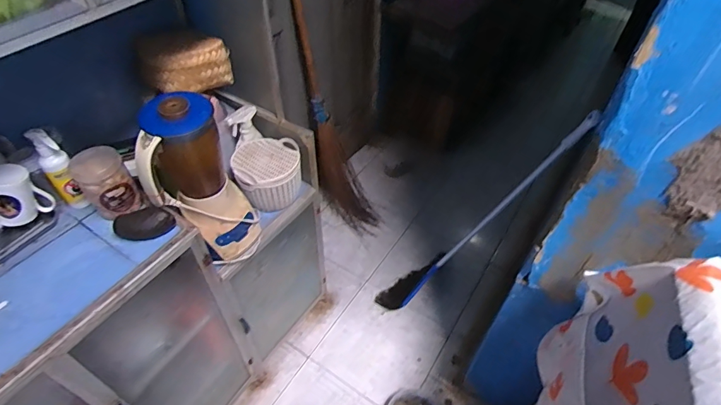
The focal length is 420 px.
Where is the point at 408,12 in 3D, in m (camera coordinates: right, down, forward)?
(0.234, -0.933, 2.040)

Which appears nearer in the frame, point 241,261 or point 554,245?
point 554,245

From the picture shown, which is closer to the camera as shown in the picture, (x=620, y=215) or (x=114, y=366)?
(x=620, y=215)

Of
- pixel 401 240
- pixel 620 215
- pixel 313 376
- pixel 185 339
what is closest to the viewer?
pixel 620 215

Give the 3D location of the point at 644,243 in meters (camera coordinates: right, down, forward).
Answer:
(0.479, 0.069, 0.700)

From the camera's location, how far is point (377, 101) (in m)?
2.325

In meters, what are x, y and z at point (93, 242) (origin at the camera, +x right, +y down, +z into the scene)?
(-0.552, 0.083, 0.861)

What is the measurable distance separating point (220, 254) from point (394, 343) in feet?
2.869

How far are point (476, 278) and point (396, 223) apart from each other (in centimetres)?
47.8

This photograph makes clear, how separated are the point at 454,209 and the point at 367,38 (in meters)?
0.887

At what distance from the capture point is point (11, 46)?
0.576 meters

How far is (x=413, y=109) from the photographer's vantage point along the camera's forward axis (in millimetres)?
2274

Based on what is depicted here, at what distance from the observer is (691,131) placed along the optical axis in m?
0.556

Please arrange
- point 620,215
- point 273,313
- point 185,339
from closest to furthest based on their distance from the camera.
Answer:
point 620,215
point 185,339
point 273,313

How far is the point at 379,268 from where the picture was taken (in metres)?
1.858

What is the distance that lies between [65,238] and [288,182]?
0.503 m

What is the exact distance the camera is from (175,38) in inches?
37.99

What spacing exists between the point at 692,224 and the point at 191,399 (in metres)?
1.244

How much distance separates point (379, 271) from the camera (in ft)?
6.058

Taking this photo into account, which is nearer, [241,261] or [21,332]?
[21,332]

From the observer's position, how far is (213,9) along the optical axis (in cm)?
99.6

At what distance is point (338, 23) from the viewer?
1632mm

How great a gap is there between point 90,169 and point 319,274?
2.780 feet
